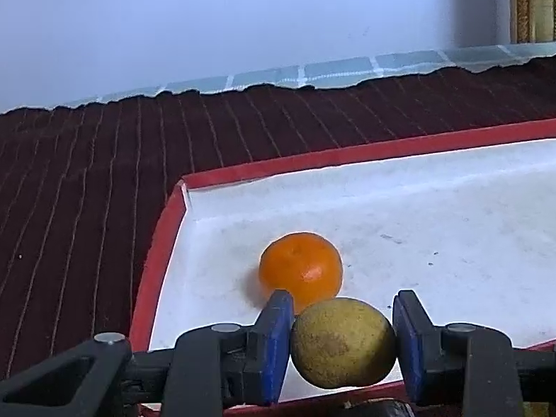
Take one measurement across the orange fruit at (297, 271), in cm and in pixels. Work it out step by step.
Actual span ≈ 4.1 cm
Edge pixels: (263, 287), (338, 253)
Span in the image = √((338 − 263)² + (287 − 253)²) = 82 px
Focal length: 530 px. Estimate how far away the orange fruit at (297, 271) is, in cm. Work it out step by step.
Distance = focal length × actual span / span in the image = 530 × 4.1 / 82 = 26.5 cm
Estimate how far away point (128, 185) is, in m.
0.409
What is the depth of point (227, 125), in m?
0.498
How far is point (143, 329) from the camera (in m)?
0.223
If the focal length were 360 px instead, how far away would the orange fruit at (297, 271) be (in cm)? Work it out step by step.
Distance = focal length × actual span / span in the image = 360 × 4.1 / 82 = 18.0 cm
